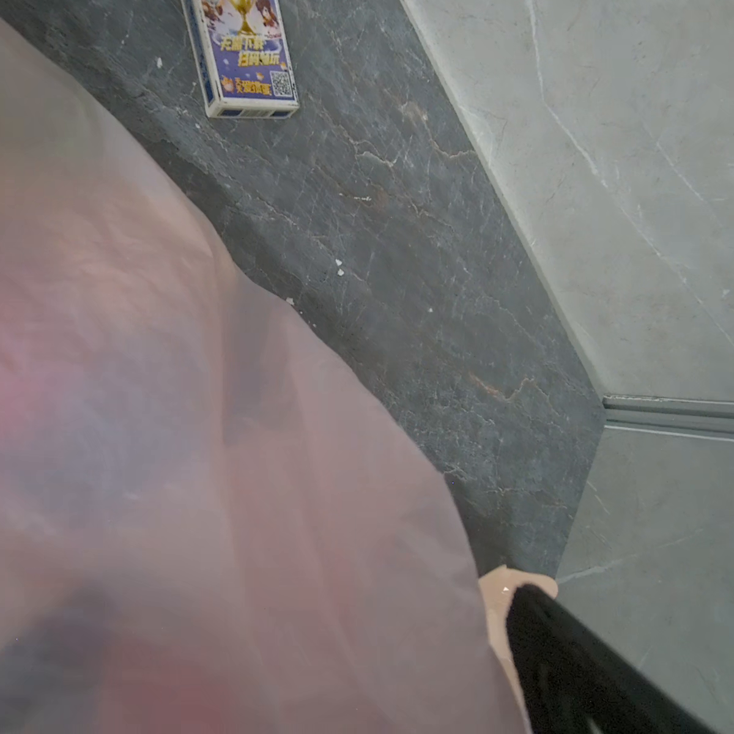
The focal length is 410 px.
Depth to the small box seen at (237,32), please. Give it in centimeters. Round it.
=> Close to 25 cm.
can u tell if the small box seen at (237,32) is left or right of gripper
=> Easy: left.
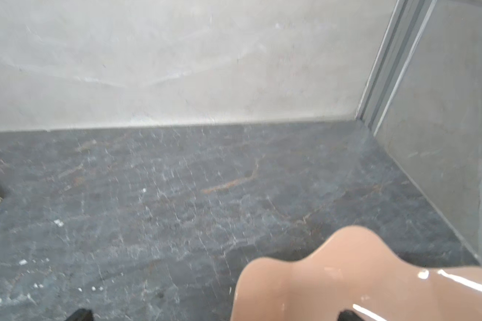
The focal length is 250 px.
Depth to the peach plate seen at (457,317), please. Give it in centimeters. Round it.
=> Close to 18 cm.
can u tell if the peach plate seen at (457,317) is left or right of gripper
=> Easy: right.
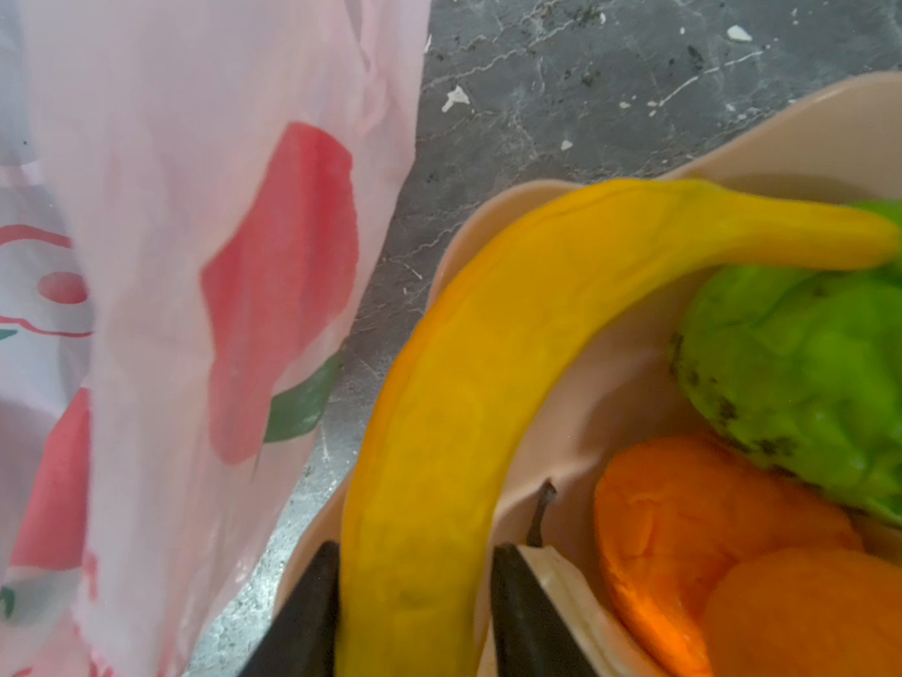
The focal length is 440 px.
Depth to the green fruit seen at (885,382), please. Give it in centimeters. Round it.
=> Close to 8 cm.
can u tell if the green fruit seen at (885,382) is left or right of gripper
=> Easy: right.
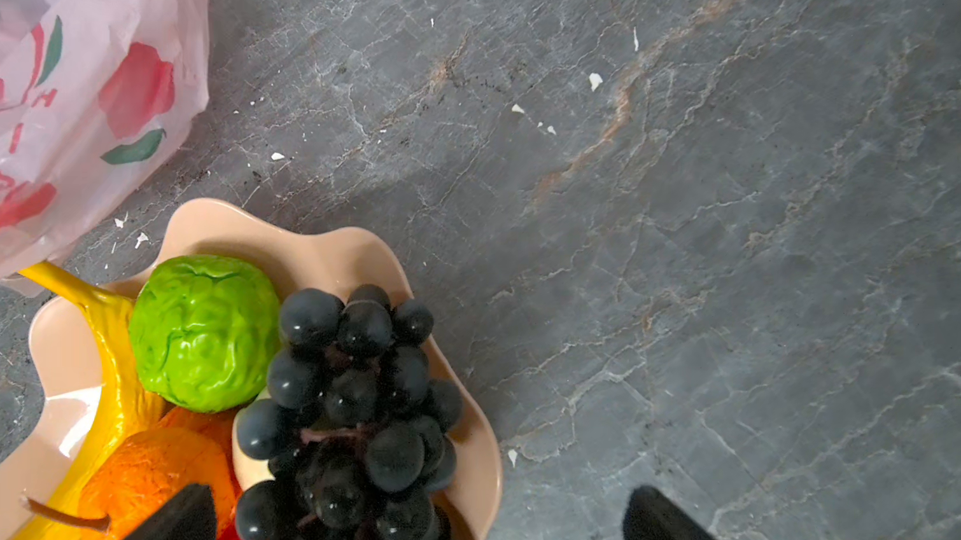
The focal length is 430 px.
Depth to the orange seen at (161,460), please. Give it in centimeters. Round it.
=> Close to 16 cm.
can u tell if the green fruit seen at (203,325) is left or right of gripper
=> Easy: left.
